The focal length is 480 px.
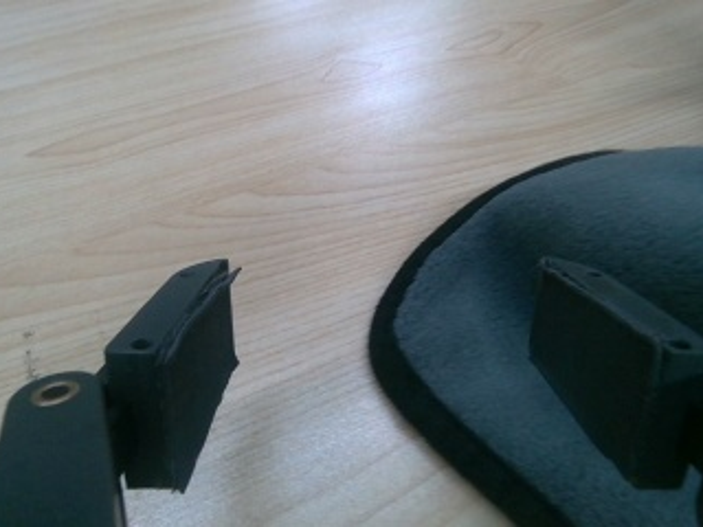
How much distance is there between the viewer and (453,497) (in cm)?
12.4

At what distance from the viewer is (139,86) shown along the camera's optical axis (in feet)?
0.685

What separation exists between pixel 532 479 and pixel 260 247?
4.21 inches

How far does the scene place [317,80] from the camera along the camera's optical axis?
0.219 meters

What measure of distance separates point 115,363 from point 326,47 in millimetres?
209

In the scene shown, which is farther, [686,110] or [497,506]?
[686,110]

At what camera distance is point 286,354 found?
143mm

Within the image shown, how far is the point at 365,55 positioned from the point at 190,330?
7.68 inches

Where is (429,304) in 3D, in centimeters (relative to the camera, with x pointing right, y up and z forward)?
(2.4, -1.3, 14.9)

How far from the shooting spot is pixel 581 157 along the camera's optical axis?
0.642 ft

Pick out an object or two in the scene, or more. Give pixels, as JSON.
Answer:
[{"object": "cloth", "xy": [638, 231]}]

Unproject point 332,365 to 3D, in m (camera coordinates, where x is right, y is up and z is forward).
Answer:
(-0.006, -0.030, 0.142)

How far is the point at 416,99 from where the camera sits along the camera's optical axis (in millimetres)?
215

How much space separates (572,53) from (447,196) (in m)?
0.126

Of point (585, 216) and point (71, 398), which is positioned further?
point (585, 216)

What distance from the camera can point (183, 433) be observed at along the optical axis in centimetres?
7.3

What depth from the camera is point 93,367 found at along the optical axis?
0.136 metres

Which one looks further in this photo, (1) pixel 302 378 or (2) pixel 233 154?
(2) pixel 233 154
